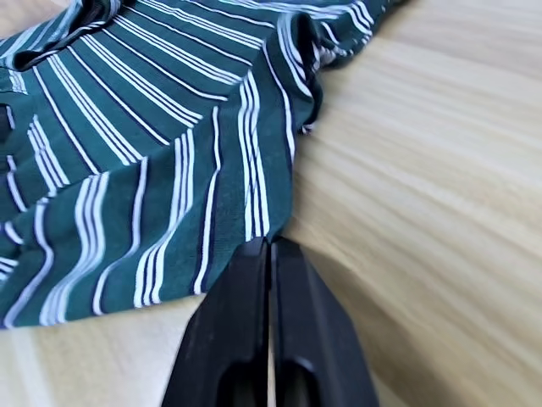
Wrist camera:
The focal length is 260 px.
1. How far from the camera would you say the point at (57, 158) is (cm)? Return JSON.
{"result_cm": 17.1}
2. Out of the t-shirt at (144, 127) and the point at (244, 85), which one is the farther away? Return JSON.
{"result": "t-shirt at (144, 127)"}
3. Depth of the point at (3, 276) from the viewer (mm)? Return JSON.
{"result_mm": 127}
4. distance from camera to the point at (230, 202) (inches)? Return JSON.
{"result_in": 4.6}
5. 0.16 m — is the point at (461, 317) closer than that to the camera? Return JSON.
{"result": true}
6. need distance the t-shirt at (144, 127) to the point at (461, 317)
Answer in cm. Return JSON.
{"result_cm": 19.4}
